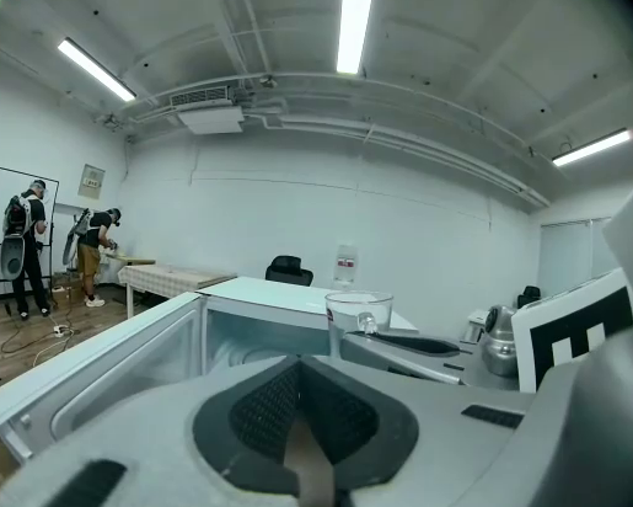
Please tell me the depth of point (225,220) as seen from the camera. I need it in metres. Return JSON.

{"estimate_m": 2.56}

Any cup in view? Return JSON.

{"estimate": true}

